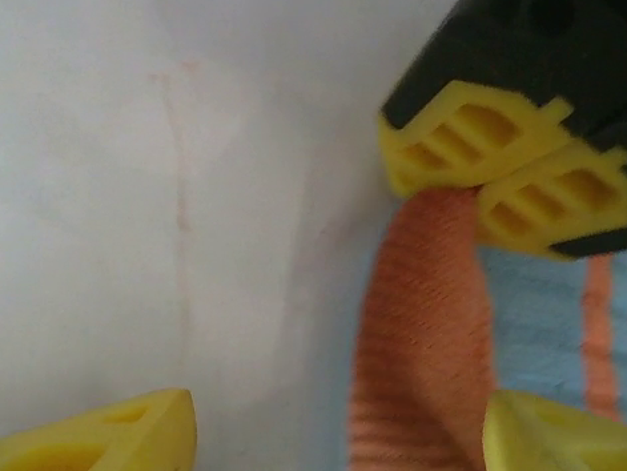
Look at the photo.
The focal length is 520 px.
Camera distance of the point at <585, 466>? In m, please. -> That's 0.065 metres.
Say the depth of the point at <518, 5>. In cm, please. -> Roughly 6.2 centimetres from the viewpoint.
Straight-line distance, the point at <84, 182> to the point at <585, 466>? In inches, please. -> About 4.2 inches.
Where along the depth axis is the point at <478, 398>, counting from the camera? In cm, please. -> It's 11.4 centimetres away.
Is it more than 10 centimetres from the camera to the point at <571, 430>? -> No
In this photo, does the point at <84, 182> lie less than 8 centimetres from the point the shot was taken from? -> No
